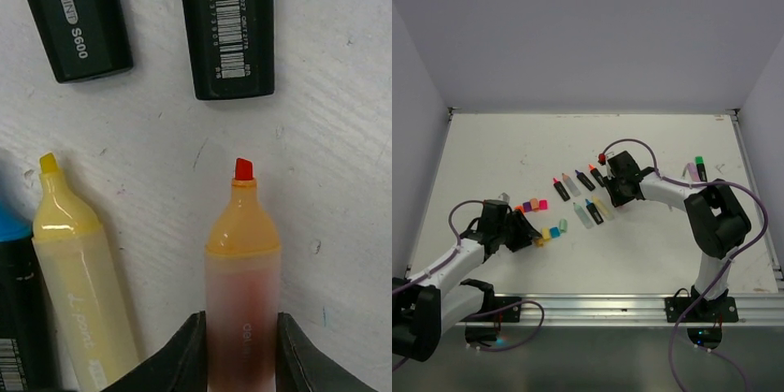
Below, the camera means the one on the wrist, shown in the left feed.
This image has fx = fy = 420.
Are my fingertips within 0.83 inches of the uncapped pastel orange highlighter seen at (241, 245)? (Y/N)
N
